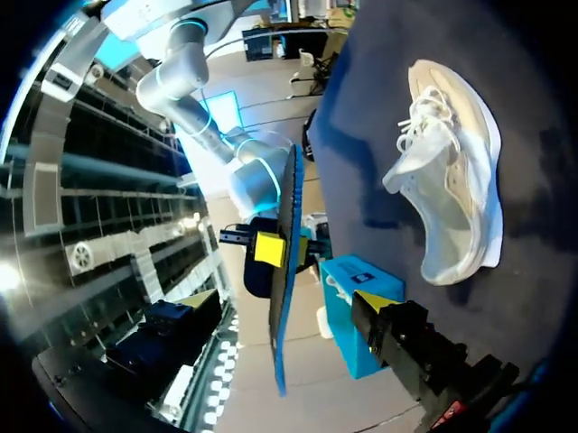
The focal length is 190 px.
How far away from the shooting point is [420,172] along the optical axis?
0.183 m

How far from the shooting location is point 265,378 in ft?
5.040

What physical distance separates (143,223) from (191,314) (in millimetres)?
5860

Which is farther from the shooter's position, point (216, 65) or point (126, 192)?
point (126, 192)

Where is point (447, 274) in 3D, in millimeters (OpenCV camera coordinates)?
(169, 56, 143)

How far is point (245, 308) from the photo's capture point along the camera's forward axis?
8.369ft

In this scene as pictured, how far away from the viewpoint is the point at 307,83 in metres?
1.693

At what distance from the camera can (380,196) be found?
0.444 m

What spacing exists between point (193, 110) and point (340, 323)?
0.945 meters

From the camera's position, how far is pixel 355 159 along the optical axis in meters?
0.536

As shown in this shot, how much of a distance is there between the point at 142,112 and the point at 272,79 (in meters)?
5.337

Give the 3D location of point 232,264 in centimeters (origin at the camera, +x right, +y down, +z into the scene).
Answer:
(-77.6, 61.9, 260.0)

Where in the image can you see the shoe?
(452,180)

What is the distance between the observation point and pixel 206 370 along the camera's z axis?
4.229 metres

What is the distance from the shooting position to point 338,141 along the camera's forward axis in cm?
63.1

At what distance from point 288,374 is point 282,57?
3789 millimetres

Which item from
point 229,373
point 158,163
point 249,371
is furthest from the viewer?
point 158,163

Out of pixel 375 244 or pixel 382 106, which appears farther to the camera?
pixel 375 244
